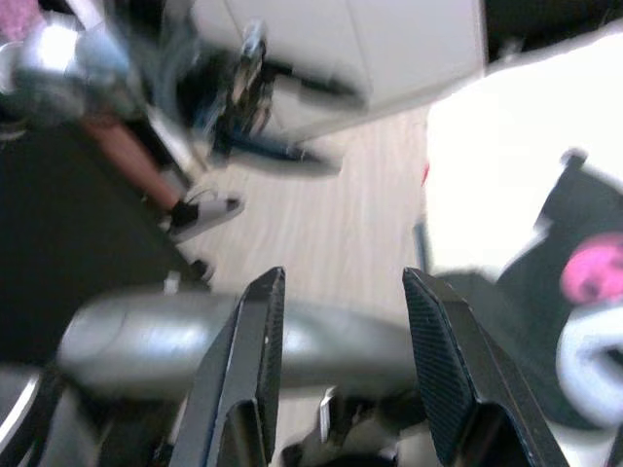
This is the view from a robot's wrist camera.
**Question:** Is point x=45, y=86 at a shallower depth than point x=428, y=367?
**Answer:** no

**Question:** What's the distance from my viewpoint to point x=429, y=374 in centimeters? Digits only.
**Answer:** 8.9

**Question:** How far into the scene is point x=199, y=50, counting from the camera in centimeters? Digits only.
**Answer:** 22.3

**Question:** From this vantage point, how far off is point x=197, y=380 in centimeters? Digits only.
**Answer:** 7.4

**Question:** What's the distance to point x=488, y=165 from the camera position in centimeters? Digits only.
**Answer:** 38.2

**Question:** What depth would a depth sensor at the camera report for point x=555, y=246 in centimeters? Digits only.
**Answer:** 28.7

